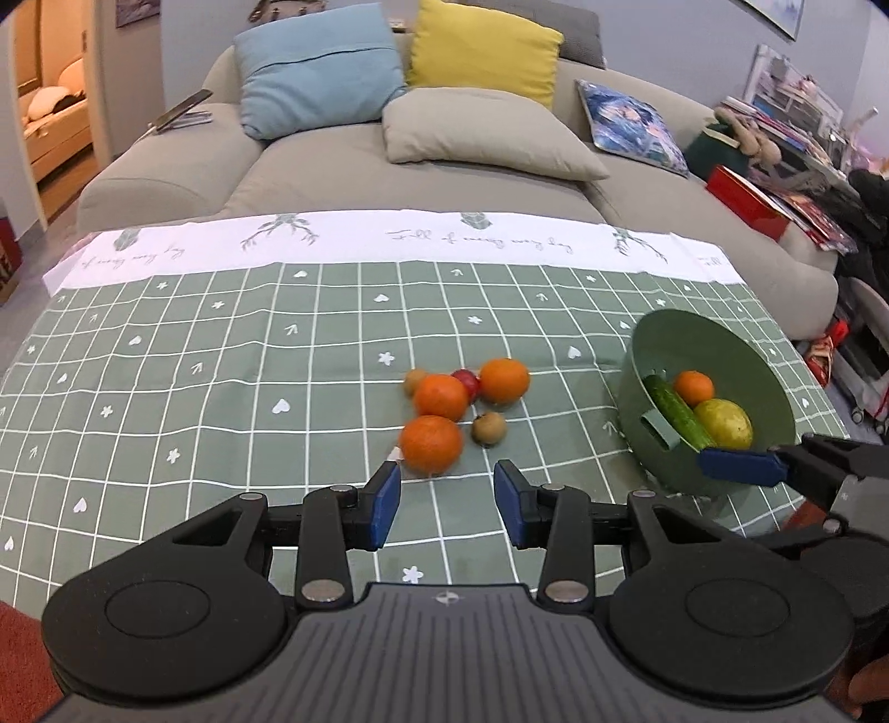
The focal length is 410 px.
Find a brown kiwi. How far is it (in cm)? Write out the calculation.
Location: (489, 429)
Edge pixels: (475, 443), (501, 416)
Span in the image = √((501 - 475)² + (443 - 416)²) = 37 px
True span ≈ 3.0 cm
Distance from the camera = focal length × true span / span in the image = 410 × 3.0 / 37 = 33.2 cm
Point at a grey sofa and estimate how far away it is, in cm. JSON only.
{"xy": [319, 176], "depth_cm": 66.6}
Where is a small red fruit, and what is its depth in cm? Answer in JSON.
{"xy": [465, 381], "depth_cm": 35.1}
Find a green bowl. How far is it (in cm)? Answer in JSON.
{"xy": [695, 345], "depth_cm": 38.3}
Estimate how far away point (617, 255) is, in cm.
59.5
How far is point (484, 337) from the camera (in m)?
0.41
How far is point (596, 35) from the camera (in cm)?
101.1
